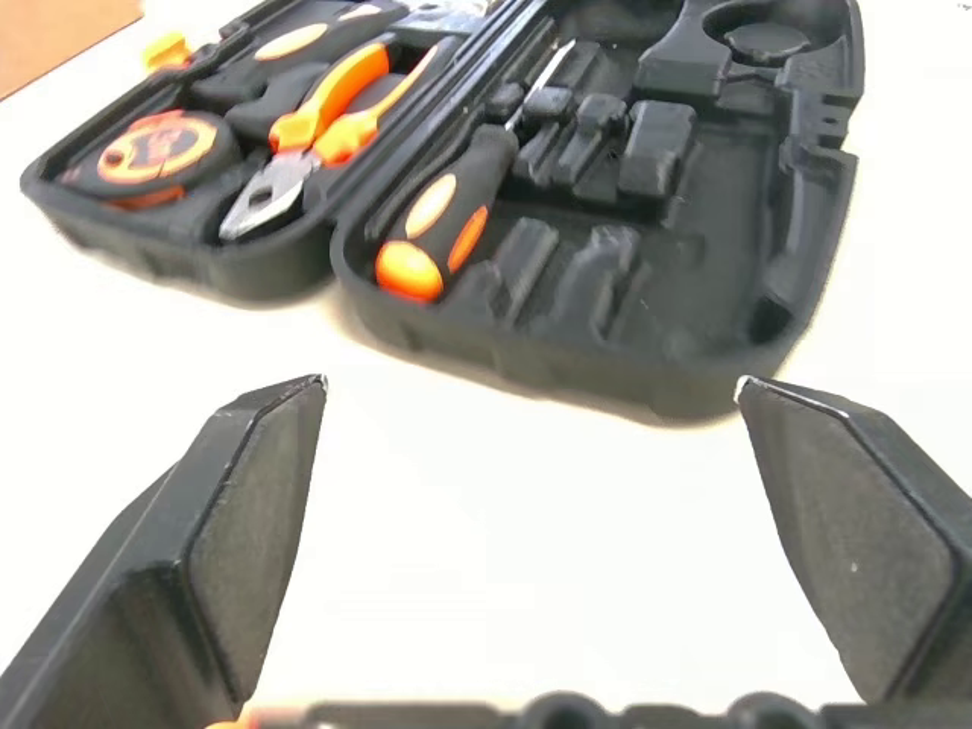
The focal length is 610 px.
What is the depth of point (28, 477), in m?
0.171
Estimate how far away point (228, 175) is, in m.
0.230
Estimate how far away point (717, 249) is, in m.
0.201
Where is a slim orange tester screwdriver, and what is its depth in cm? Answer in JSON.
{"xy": [433, 239], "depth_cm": 19.1}
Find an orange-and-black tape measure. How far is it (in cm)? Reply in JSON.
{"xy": [170, 151], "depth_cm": 23.4}
